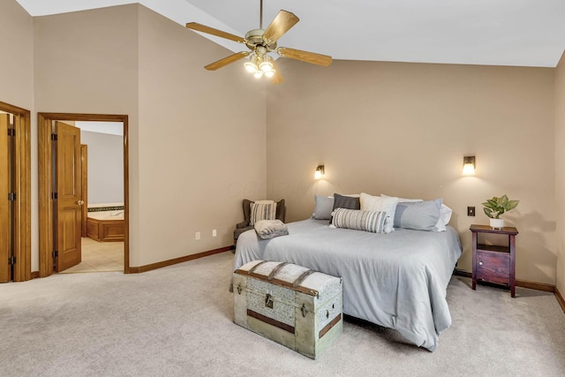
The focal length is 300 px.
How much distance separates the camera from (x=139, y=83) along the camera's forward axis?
372 cm

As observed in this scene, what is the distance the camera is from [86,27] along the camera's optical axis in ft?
11.8

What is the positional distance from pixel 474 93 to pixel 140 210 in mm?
4378

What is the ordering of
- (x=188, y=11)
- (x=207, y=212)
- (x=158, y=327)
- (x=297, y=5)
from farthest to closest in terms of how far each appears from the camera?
(x=207, y=212), (x=188, y=11), (x=297, y=5), (x=158, y=327)

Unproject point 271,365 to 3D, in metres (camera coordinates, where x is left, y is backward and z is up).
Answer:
(0.07, -1.92, -1.15)

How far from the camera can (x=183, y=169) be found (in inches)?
168

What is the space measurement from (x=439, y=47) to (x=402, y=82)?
0.83 m

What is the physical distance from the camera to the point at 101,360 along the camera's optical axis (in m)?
1.97

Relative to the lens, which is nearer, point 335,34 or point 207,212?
point 335,34

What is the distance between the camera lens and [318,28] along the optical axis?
3377mm

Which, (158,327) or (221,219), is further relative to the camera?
(221,219)

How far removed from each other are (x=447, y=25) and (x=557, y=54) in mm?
1189

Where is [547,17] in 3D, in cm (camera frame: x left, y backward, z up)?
(-206, -229, 133)

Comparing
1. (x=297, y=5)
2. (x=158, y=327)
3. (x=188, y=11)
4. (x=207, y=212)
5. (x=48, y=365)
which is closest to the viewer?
(x=48, y=365)

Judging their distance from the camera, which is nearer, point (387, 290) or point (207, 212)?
point (387, 290)

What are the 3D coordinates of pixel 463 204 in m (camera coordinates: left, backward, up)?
(-2.21, -3.62, -0.19)

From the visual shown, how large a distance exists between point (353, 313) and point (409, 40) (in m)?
2.85

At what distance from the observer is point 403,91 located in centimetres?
400

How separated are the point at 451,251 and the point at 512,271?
0.65m

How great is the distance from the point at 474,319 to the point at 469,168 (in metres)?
1.78

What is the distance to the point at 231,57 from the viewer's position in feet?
9.08

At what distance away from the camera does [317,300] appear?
1951mm

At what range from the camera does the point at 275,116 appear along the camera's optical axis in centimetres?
536
